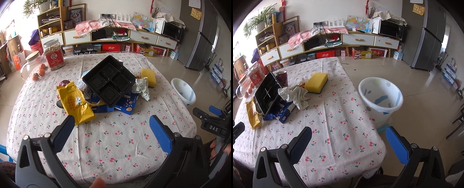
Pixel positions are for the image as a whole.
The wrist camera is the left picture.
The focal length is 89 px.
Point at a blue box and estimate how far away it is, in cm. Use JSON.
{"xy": [125, 103], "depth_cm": 25.4}
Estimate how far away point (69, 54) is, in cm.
118.2
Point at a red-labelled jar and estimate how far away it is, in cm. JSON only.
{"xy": [54, 55], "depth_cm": 33.6}
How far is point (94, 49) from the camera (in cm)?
119.2
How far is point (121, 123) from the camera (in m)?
0.237
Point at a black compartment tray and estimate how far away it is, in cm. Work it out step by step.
Pixel: (109, 81)
Edge pixels: (95, 66), (124, 94)
Size in the image = sqrt((124 - 95)**2 + (94 - 66)**2) = 40 px
True size ~ 11.6 cm
Depth = focal length * true size / size in the image = 89 * 11.6 / 40 = 25.8 cm
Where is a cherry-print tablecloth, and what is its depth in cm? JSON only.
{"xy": [112, 144], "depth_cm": 19.2}
